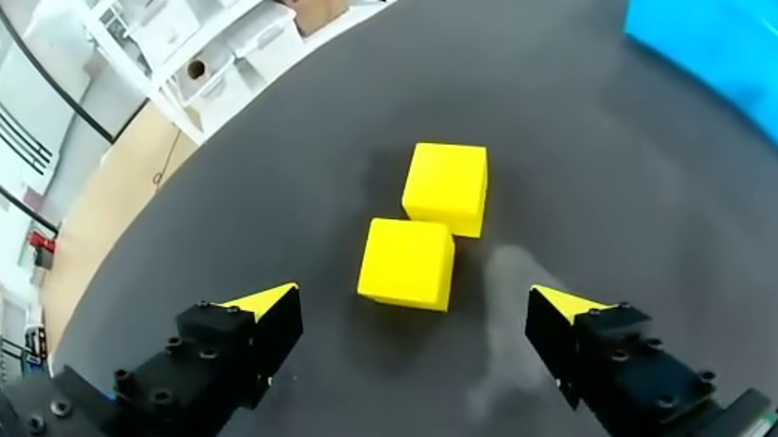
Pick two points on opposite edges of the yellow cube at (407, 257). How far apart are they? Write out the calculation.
Actual size: about 3.1 cm
Endpoints: (402, 304), (412, 221)
Size in the image = sqrt((412 - 402)^2 + (304 - 221)^2) = 84 px
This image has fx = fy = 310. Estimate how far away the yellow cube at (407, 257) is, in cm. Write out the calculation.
Depth = focal length * actual size / size in the image = 310 * 3.1 / 84 = 11.4 cm
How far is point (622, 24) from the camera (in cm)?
19.3
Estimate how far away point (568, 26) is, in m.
0.202
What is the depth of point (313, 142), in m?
0.194
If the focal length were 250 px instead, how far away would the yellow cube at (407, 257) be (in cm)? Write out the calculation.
Depth = focal length * actual size / size in the image = 250 * 3.1 / 84 = 9.2 cm
